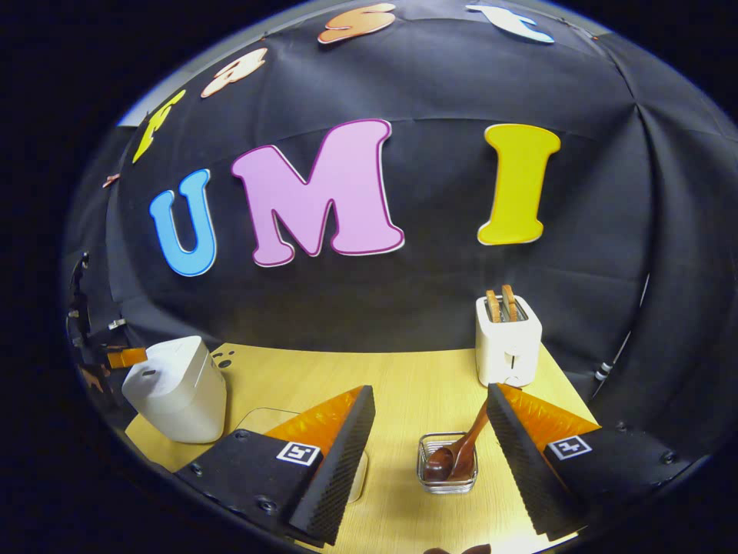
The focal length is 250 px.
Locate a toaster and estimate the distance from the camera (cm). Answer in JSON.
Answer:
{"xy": [508, 342], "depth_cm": 37.6}

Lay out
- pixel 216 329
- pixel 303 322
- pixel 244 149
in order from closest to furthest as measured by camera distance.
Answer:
pixel 244 149 < pixel 303 322 < pixel 216 329

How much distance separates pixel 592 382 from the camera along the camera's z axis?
1.350ft

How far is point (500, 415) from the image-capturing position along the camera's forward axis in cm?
9.7

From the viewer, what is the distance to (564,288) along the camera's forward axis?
1.482ft

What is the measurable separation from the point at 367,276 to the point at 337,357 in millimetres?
304

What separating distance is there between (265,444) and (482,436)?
395mm

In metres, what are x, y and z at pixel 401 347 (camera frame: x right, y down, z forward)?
(0.083, 0.216, 0.637)

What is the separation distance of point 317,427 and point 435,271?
0.463 metres

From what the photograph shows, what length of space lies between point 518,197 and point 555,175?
103 mm

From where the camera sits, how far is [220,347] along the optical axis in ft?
2.709

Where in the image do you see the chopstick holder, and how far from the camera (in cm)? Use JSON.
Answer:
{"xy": [448, 463], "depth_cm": 21.2}

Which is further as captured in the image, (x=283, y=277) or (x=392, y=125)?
(x=283, y=277)

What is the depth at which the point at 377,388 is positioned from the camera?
512 millimetres

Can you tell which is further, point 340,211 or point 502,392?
point 340,211

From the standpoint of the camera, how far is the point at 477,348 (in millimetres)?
498

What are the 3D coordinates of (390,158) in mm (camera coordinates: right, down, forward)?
(28, -245, 401)

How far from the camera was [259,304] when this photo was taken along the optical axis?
0.634 m

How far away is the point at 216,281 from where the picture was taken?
59.5cm
